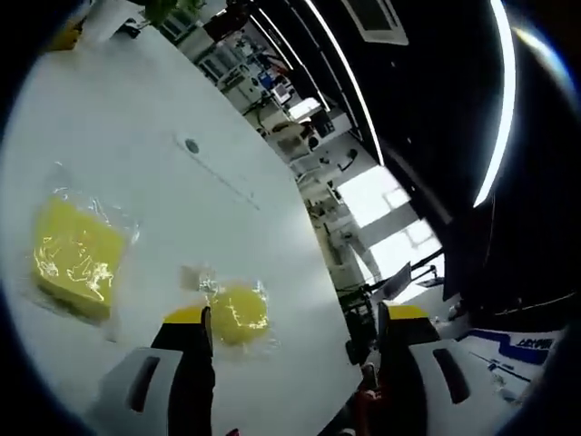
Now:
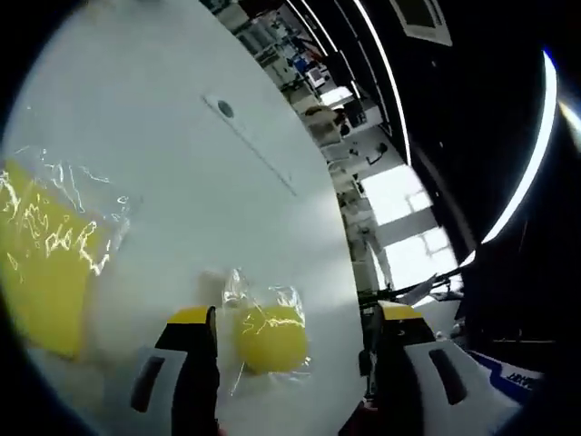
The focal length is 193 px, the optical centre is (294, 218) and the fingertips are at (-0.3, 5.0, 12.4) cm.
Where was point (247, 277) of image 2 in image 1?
[216, 268]
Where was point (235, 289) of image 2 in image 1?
[208, 278]
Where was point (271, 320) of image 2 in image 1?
[238, 300]
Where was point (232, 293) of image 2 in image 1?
[207, 282]
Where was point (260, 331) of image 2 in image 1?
[231, 310]
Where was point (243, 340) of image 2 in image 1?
[218, 316]
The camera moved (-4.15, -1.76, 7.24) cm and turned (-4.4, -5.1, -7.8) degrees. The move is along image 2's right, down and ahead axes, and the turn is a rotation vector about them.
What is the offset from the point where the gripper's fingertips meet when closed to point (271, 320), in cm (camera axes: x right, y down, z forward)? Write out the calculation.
In image 1: (238, 300)
Lens distortion: small
With the camera's turn undone = (238, 300) rotated by (4.4, 5.1, 7.8) degrees = (248, 275)
Parallax in y = 275 - 320 = -45 px
Pixels from centre = 275 - 218 = 57 px
Depth = (focal length · move down - pixels from centre · move ahead) / parallax = (193 · (-1.76) - 57 · 7.24) / (-45) = (-339.68 - 412.68) / (-45) = -752.36 / (-45) = 16.7 cm
Right of the camera ≈ -2.2 cm
Down from the camera ≈ 9.8 cm
From the fingertips = (right, down, depth) - fingertips = (-2.2, 9.8, 16.7) - (-0.3, 5.0, 12.4) = (-1.9, 4.8, 4.3) cm
Between the fingers? no
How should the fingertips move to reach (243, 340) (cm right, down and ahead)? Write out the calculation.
In image 1: (218, 316)
Lens distortion: large, but it mostly cancels out here
With the camera's turn undone = (218, 316) rotated by (4.4, 5.1, 7.8) degrees = (229, 286)
Parallax in y = 286 - 340 = -54 px
Pixels from centre = 286 - 218 = 68 px
Depth = (focal length · move down - pixels from centre · move ahead) / parallax = (193 · (-1.76) - 68 · 7.24) / (-54) = (-339.68 - 492.32) / (-54) = -832 / (-54) = 15.4 cm
Right of the camera ≈ -4.9 cm
Down from the camera ≈ 11.7 cm
From the fingertips = (right, down, depth) - fingertips = (-4.9, 11.7, 15.4) - (-0.3, 5.0, 12.4) = (-4.6, 6.7, 3.0) cm
Between the fingers? no
